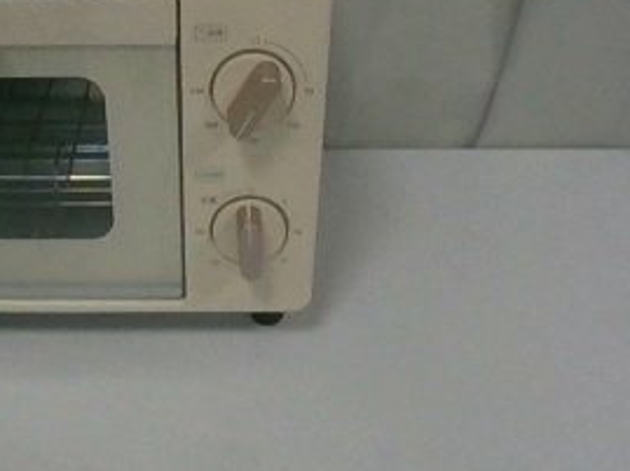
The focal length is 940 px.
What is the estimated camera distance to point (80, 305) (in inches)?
17.69

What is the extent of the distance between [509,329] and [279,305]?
136 millimetres

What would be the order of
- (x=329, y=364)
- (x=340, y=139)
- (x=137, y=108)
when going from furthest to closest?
(x=340, y=139) > (x=329, y=364) > (x=137, y=108)

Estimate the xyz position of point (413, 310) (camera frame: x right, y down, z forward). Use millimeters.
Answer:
(53, 41, 532)

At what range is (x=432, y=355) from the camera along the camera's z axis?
0.500 metres

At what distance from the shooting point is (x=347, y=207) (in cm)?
62.0

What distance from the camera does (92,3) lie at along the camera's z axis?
0.362 m

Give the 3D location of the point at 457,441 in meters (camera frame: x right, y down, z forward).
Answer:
(0.064, 0.094, 0.451)

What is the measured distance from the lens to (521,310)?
54.2cm

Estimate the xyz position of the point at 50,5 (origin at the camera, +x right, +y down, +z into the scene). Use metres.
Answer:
(-0.106, -0.092, 0.361)

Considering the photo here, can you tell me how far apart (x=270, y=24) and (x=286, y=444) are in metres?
0.191

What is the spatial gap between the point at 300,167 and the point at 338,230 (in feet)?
0.583

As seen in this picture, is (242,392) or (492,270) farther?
(492,270)

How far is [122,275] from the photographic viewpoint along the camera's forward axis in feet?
1.466

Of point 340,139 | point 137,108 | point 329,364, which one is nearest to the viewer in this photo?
point 137,108

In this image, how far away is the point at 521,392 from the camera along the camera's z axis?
1.581ft

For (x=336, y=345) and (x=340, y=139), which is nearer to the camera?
(x=336, y=345)

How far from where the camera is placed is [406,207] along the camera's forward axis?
625 mm

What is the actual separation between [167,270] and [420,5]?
0.255 meters

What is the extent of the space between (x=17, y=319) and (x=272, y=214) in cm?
16.3

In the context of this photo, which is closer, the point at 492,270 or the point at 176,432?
the point at 176,432

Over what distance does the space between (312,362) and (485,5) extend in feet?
0.850

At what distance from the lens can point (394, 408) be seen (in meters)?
0.464
